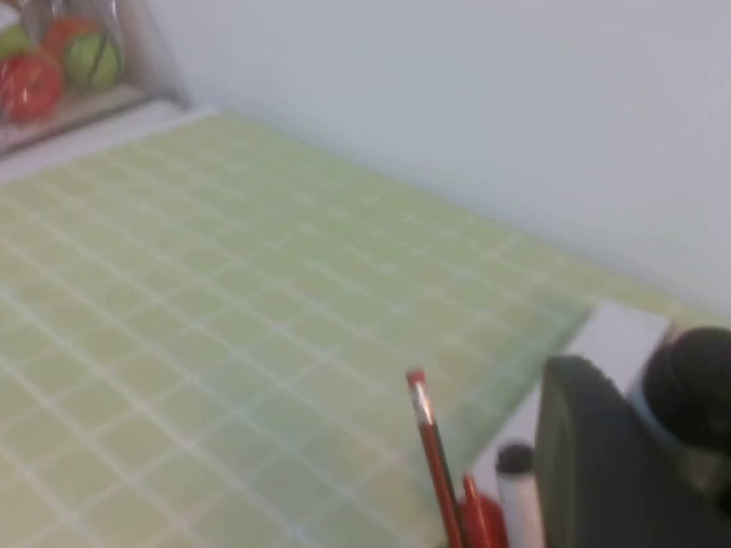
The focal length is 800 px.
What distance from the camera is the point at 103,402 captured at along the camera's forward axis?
0.500 m

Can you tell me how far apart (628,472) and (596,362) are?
18.16 inches

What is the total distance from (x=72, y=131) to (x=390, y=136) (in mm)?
366

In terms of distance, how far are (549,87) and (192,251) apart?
0.999 feet

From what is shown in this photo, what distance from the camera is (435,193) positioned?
0.729 meters

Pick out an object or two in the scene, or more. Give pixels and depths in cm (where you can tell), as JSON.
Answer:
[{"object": "red pencil", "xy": [435, 478]}, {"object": "round black cap", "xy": [709, 386], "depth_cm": 10.1}]

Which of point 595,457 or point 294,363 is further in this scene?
point 294,363

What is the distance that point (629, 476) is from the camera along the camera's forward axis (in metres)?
0.081

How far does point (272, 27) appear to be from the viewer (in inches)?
30.76

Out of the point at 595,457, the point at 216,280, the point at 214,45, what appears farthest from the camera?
the point at 214,45

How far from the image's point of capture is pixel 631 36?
535mm

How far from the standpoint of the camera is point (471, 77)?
2.104 feet

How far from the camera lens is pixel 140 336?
55.4cm

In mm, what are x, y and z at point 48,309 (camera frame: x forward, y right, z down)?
(577, -231, 26)

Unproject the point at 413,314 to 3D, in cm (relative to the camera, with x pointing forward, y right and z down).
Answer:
(58.0, 3.5, 3.0)

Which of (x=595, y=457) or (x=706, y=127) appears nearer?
(x=595, y=457)

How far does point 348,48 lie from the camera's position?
722mm

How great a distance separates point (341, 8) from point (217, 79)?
0.232 meters
